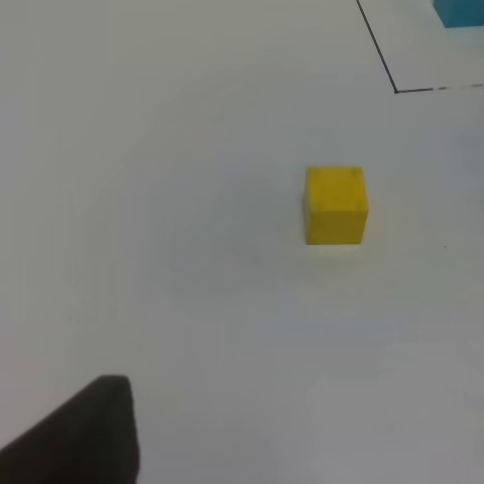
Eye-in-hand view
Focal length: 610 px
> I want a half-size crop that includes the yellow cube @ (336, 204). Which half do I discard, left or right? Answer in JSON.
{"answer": "left"}
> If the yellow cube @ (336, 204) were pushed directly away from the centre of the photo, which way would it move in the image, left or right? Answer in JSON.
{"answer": "right"}
